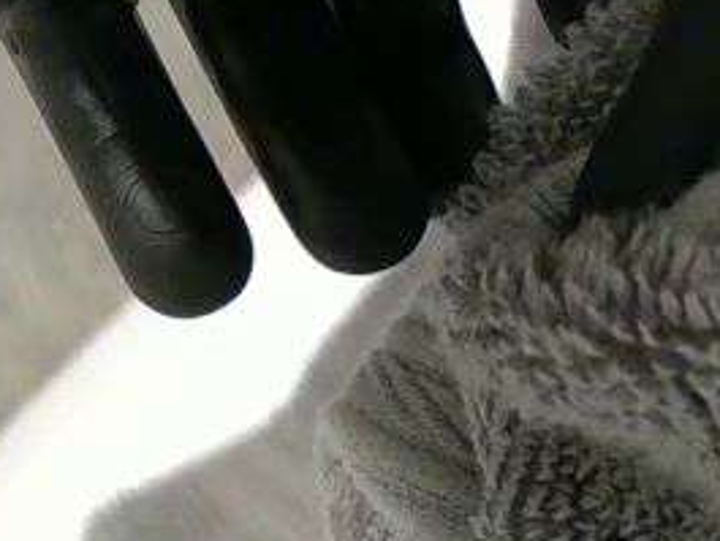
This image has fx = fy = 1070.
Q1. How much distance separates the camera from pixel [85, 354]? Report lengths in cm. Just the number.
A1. 72.5

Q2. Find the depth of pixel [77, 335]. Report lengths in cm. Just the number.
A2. 74.0

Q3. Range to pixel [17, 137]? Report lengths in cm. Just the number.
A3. 69.7

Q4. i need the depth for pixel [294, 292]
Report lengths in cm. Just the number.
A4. 52.8

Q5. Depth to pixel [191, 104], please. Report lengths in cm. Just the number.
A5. 70.7

